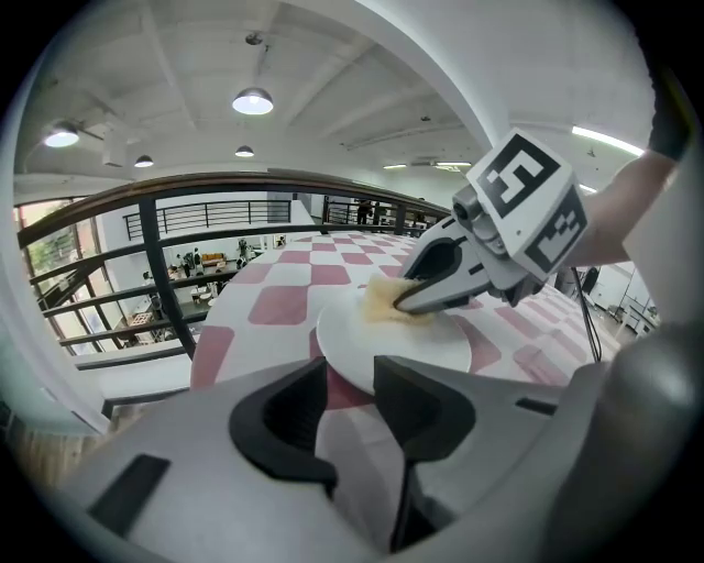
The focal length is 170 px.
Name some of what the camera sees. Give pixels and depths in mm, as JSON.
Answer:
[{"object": "plate", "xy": [402, 341], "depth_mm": 149}, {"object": "sponge", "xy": [386, 297], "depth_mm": 177}]

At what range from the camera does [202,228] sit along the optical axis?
4.059 meters

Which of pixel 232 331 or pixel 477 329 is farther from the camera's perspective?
pixel 477 329

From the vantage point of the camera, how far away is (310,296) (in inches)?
8.39

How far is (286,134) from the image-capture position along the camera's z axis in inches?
159.92

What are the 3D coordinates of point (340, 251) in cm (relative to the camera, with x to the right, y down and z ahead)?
(-2.1, -6.8, 41.7)

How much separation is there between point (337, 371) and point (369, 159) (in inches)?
282.23

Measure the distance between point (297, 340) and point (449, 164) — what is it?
6.487 meters

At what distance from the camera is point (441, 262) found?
0.174 meters

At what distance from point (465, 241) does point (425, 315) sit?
8.8 centimetres

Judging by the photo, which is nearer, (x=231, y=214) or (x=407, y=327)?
(x=407, y=327)

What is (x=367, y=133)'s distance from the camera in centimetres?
404.1

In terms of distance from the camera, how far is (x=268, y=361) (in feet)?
0.389

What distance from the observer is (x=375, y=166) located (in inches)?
225.41

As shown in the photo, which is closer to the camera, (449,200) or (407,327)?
(407,327)

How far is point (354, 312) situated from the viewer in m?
0.181

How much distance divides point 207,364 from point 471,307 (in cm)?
32.8

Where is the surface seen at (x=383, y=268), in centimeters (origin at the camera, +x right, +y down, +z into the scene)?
(7.0, -1.9, 33.4)
